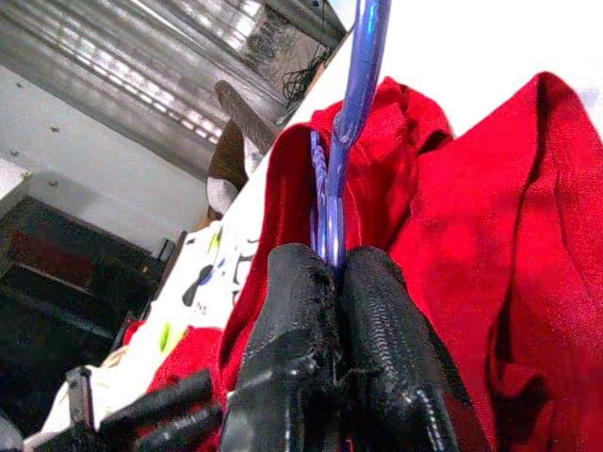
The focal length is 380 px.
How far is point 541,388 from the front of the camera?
11.8 cm

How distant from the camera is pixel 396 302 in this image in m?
0.069

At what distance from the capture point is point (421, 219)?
0.197 m

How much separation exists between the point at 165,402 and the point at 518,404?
198mm

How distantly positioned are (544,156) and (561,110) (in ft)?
0.082

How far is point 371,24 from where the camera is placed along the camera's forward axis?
6.9cm

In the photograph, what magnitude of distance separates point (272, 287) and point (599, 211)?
126mm

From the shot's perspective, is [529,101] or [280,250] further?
[529,101]

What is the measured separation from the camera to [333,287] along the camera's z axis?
76 millimetres

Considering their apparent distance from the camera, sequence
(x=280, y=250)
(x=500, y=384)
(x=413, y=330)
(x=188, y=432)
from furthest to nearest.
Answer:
(x=188, y=432), (x=500, y=384), (x=280, y=250), (x=413, y=330)

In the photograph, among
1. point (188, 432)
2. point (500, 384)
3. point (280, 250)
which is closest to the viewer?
point (280, 250)

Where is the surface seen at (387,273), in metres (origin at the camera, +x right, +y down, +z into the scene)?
(0.018, 0.011, 0.080)

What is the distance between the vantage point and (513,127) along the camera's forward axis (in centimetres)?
17.7

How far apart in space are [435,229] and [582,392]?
0.091 meters

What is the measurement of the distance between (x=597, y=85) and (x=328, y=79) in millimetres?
491

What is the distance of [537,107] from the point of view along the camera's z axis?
6.85 inches

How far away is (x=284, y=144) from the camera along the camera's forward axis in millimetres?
159

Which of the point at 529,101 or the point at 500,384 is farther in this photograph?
the point at 529,101

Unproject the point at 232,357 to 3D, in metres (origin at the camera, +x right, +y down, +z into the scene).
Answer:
(-0.039, 0.076, 0.214)

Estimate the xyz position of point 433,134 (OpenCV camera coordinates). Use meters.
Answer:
(0.085, -0.057, 0.243)

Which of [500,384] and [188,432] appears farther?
[188,432]

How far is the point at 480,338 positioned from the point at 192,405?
0.591ft

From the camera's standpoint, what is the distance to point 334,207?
9.7cm
